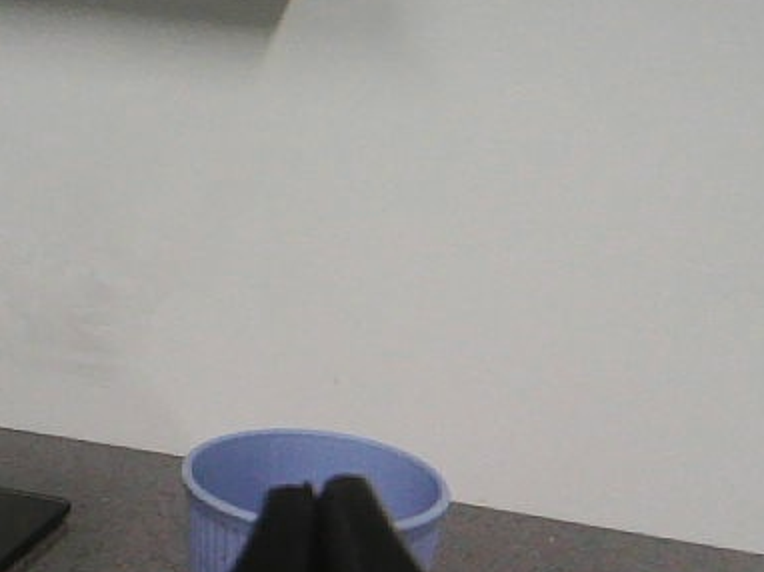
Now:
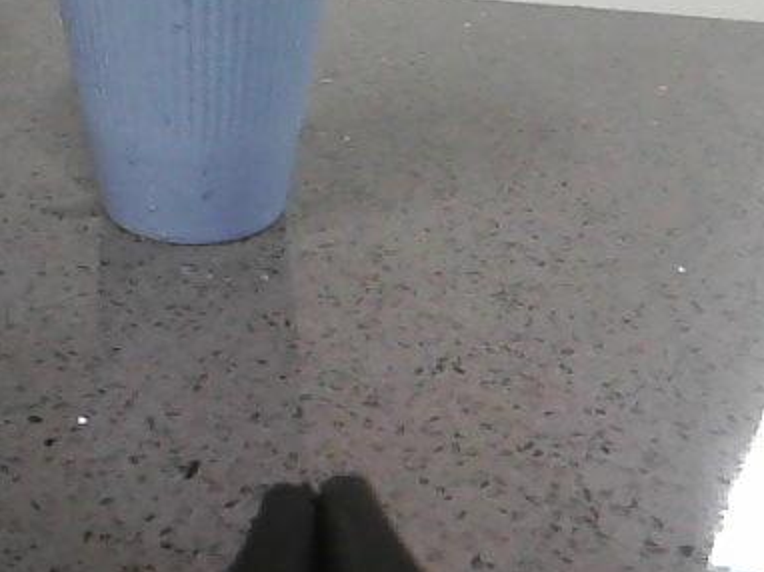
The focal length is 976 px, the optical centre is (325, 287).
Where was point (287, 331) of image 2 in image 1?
out of view
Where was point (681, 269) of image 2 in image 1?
out of view
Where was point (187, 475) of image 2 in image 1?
out of view
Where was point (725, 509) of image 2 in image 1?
out of view
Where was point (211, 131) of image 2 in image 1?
out of view
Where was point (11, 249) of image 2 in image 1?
out of view
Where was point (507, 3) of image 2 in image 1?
[573, 525]
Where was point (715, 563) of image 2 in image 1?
out of view
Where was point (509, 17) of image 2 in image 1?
[576, 544]
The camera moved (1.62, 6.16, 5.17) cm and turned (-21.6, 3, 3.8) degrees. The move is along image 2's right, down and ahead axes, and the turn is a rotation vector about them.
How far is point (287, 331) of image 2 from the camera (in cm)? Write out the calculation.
Match in image 1: out of view, so can't triangulate
Depth: about 24.8 cm
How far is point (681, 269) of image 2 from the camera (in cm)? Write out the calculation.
Match in image 1: out of view, so can't triangulate
Depth: about 28.9 cm
